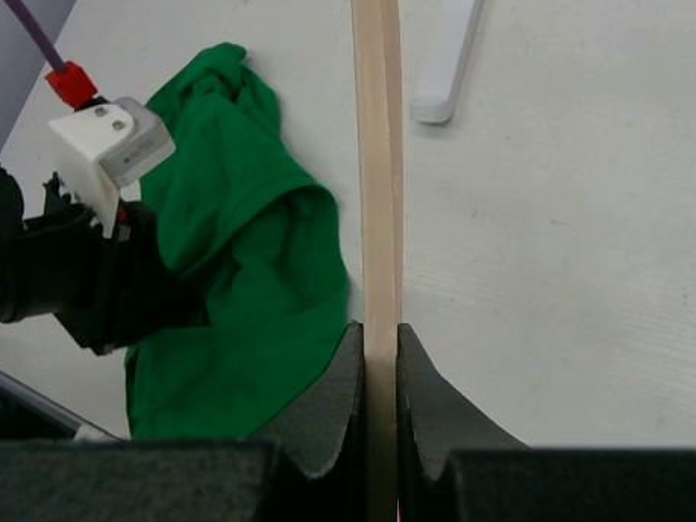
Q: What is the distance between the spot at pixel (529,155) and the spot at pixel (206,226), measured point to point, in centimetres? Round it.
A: Approximately 26 centimetres
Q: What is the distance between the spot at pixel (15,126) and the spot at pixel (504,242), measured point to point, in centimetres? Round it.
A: Approximately 66 centimetres
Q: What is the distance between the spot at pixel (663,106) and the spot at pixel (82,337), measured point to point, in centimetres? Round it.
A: Approximately 43 centimetres
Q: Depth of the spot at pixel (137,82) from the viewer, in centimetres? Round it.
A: Approximately 70 centimetres
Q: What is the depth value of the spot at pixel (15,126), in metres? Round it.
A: Approximately 0.79 metres
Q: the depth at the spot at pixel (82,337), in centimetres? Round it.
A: Approximately 39 centimetres
